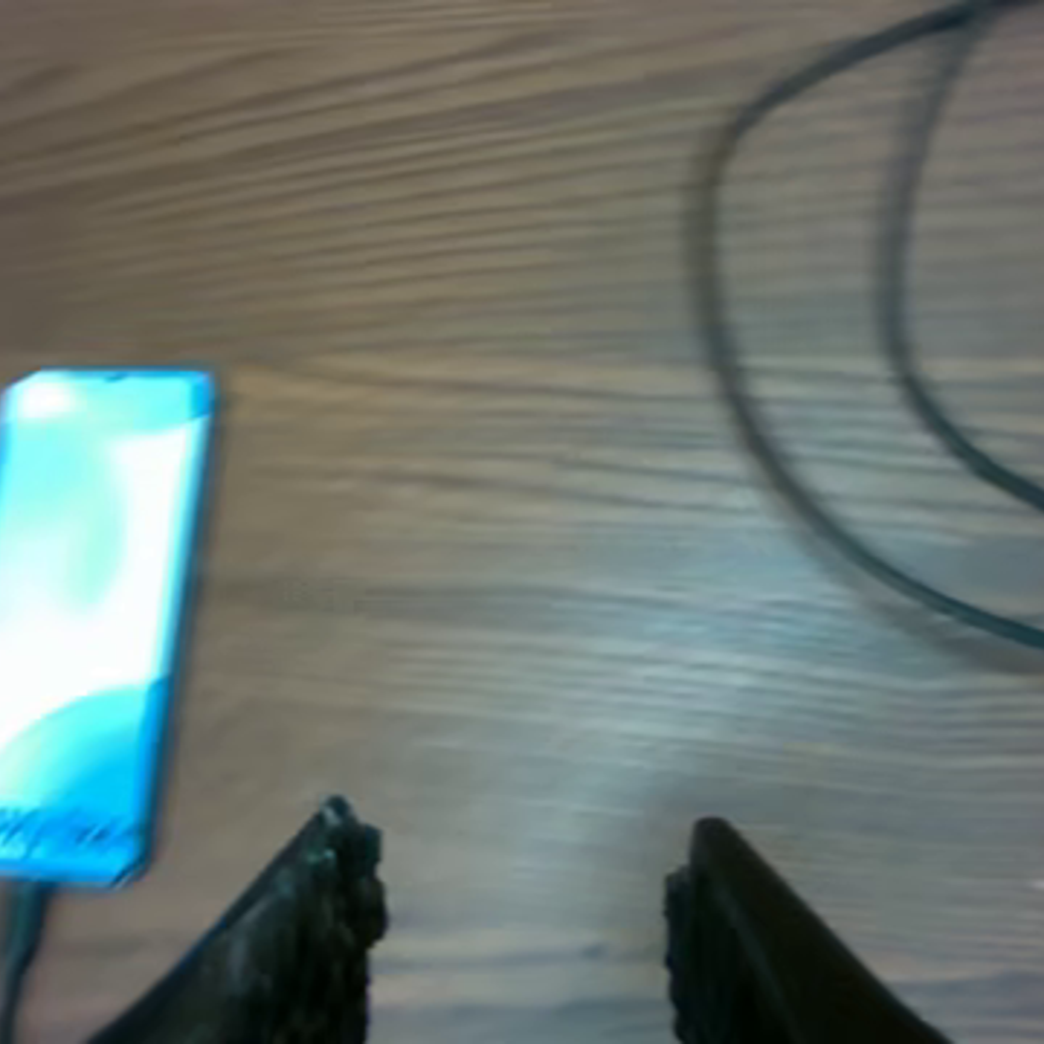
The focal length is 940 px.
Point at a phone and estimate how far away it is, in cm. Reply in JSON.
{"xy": [39, 801], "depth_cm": 27.6}
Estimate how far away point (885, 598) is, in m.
0.258
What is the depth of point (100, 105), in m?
0.346
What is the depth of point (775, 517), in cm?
26.8
